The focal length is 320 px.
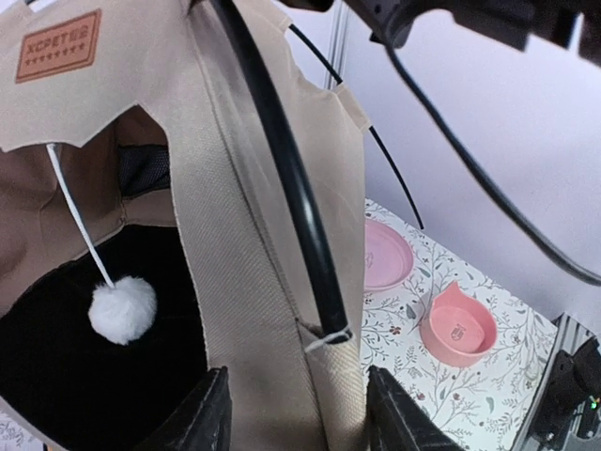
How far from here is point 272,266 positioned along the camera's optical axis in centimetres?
8.7

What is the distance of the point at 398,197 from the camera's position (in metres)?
0.734

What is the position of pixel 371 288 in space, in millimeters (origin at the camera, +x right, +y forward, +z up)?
(122, 515, -112)

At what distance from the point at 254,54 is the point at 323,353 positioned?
0.078 metres

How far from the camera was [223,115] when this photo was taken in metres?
0.090

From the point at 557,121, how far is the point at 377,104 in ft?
1.319

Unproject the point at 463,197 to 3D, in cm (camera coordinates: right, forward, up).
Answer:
(34.7, 60.9, 4.9)

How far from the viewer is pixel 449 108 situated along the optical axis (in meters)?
0.565

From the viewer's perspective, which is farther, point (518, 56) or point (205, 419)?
point (518, 56)

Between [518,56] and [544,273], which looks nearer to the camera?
[518,56]

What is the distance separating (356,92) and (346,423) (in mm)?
762

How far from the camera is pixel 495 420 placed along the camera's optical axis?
33.1cm

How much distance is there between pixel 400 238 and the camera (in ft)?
1.985

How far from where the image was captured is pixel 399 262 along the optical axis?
0.577 meters

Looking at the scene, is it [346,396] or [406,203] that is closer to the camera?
[346,396]

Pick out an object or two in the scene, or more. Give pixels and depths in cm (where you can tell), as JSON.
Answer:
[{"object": "white pompom", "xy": [123, 311]}, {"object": "black pole", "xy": [292, 188], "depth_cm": 6.9}, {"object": "brown label", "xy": [59, 45]}]

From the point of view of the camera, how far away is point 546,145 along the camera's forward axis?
439 mm

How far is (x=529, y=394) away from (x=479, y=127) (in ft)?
1.579
